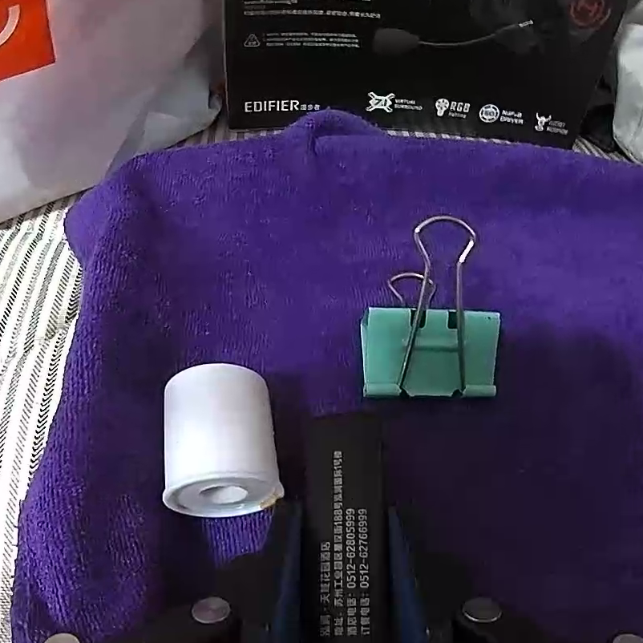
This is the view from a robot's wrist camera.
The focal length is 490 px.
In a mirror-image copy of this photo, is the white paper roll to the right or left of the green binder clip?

Right.

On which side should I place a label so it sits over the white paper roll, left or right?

Left.

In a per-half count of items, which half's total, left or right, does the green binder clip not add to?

Left.

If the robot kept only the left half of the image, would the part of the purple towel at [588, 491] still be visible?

No.

